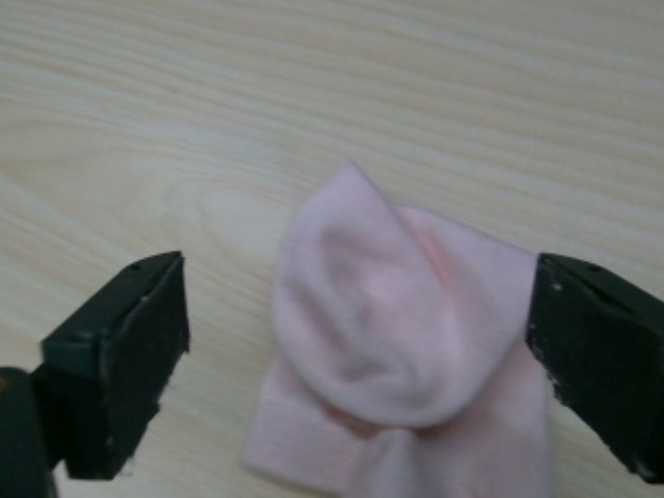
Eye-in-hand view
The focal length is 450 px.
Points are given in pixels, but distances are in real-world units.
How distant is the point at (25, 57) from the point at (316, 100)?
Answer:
0.143m.
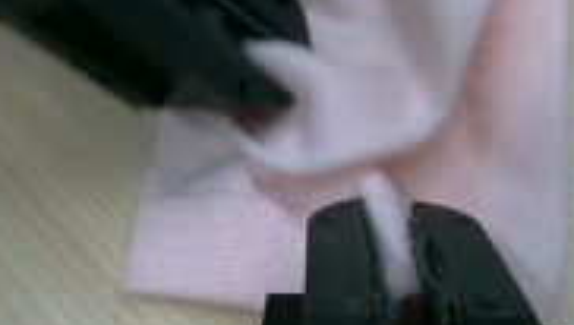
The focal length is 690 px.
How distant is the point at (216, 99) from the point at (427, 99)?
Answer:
0.031m.
